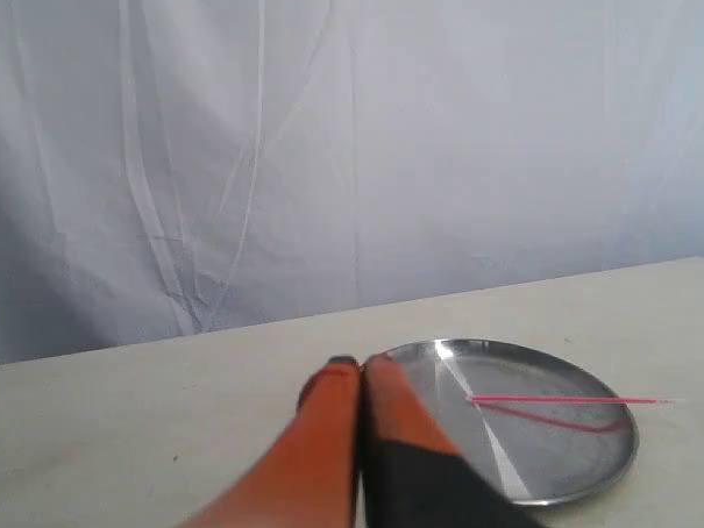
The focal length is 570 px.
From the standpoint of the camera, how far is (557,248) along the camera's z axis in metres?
0.99

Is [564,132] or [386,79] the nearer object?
[386,79]

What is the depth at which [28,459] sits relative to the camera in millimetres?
481

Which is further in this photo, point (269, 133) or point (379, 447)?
point (269, 133)

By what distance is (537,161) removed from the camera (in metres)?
0.93

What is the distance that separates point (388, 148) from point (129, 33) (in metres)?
0.37

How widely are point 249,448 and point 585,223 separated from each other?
0.74 meters

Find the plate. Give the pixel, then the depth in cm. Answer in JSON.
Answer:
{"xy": [534, 472], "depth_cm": 46.5}

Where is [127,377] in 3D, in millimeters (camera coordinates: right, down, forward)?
(-234, 118, 608)

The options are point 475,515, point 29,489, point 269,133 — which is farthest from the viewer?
point 269,133

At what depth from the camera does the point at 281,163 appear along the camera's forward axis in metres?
0.79

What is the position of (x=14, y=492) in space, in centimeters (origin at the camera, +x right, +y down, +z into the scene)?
(-25.5, 17.2, 44.6)

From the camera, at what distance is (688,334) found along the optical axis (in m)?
0.71

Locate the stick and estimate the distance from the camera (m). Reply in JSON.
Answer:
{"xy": [569, 400], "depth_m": 0.561}

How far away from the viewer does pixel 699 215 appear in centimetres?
106.3

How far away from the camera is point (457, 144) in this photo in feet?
2.86

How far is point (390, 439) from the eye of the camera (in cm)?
8.5

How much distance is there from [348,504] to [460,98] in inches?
33.10

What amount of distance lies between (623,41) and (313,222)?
573mm
